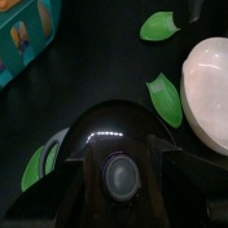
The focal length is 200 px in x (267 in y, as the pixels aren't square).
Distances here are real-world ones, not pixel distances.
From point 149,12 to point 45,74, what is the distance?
6.38 inches

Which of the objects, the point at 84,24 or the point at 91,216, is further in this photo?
the point at 84,24

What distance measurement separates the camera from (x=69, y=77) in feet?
0.869

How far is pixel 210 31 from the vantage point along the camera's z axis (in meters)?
0.295

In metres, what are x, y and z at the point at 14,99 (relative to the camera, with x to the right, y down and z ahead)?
(-0.123, -0.014, 0.253)

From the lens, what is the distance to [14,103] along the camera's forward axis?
0.827ft

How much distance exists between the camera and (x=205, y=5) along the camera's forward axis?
1.007 ft

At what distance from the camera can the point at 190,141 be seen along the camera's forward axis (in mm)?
251

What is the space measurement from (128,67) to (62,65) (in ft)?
0.287

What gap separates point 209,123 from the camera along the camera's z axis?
0.252m

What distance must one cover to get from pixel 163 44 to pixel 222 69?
3.22 inches

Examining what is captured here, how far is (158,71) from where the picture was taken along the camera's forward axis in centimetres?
27.4

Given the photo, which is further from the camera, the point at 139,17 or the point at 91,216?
the point at 139,17

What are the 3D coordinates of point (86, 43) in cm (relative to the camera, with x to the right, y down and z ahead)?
(-3.8, -7.2, 27.9)

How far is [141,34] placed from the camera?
284mm

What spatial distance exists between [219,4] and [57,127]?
277 millimetres

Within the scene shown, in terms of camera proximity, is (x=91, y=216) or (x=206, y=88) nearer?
(x=91, y=216)

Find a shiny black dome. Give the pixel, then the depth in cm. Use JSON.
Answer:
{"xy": [119, 170], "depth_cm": 15.4}
